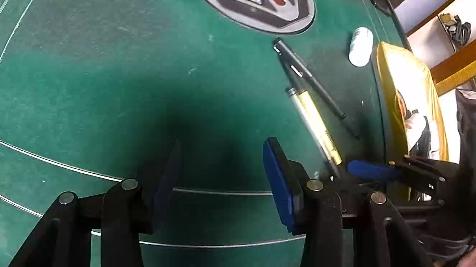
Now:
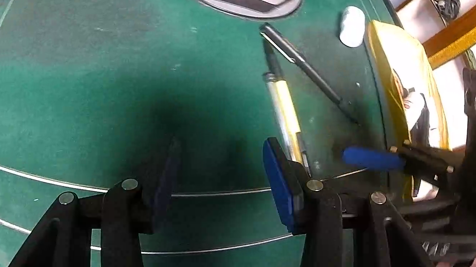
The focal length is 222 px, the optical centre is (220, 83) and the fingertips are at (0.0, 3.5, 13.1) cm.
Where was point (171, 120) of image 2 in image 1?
[178, 121]
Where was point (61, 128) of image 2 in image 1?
[73, 117]
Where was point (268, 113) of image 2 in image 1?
[272, 121]
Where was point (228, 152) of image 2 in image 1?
[230, 155]
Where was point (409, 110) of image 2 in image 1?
[410, 131]
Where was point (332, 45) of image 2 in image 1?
[340, 63]
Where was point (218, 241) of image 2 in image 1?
[219, 239]
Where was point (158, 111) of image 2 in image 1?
[166, 111]
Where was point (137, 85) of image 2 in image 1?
[150, 85]
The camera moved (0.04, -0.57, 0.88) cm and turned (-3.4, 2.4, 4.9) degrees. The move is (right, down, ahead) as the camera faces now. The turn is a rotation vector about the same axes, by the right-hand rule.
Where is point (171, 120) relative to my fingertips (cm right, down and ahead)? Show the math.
In image 1: (178, 121)
Lens distortion: small
With the camera's turn undone = (178, 121) rotated by (3.4, -2.4, -4.9) degrees = (172, 112)
Parallax in y = 112 − 120 = -8 px, too small to triangulate
Depth by eye ≈ 15.7 cm
Right of the camera ≈ -3.6 cm
Down from the camera ≈ 2.7 cm
Offset = (right, down, depth) − fingertips = (-3.6, 2.7, 15.7) − (0.0, 3.5, 13.1) = (-3.6, -0.8, 2.6) cm
Is that point where the fingertips would close? no
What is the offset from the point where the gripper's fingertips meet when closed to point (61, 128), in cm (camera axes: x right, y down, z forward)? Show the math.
In image 1: (73, 117)
Lens distortion: too large to triangulate
Depth by eye ≈ 12.7 cm
Right of the camera ≈ -11.4 cm
Down from the camera ≈ 3.2 cm
Offset = (right, down, depth) − fingertips = (-11.4, 3.2, 12.7) − (0.0, 3.5, 13.1) = (-11.4, -0.3, -0.4) cm
Is that point where the fingertips would close? no
